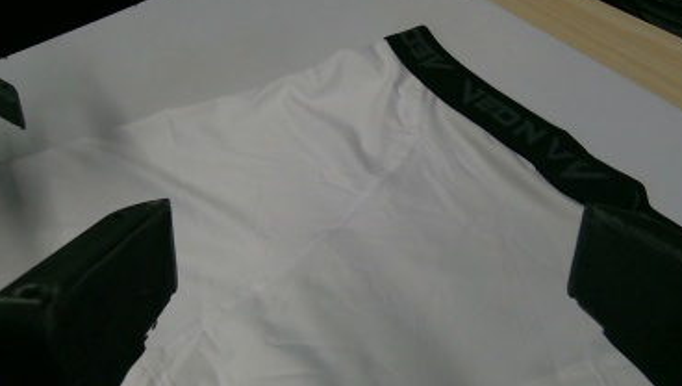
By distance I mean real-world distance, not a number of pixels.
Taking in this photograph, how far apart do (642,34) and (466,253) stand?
0.273 meters

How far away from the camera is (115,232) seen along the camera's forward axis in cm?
6.9

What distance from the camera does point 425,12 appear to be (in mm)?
342

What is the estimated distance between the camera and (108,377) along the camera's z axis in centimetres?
6.3

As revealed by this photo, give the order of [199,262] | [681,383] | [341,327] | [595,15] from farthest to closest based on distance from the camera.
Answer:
1. [595,15]
2. [199,262]
3. [341,327]
4. [681,383]

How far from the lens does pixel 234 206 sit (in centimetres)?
25.0

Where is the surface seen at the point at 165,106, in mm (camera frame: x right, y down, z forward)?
(-136, -67, 307)

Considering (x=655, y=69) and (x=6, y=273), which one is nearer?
(x=6, y=273)

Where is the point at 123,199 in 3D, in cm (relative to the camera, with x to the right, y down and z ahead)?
(-14.4, 0.4, 26.1)

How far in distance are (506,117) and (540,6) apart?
0.585 ft

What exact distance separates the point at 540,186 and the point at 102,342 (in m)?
0.230

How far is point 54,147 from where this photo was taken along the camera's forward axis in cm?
29.4

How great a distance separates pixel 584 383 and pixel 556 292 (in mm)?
41

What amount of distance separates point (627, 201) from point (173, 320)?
251mm

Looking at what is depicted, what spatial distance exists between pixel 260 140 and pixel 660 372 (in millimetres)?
245

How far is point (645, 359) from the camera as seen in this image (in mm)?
73

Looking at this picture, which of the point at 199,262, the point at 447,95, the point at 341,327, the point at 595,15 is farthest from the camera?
the point at 595,15

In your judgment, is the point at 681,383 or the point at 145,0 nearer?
the point at 681,383

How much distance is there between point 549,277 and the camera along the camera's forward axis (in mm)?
207

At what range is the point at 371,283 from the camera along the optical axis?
8.43 inches

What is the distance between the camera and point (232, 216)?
246 mm

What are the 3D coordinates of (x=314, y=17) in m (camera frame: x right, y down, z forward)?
(-0.024, -0.156, 0.353)

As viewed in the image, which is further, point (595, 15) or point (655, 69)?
point (595, 15)
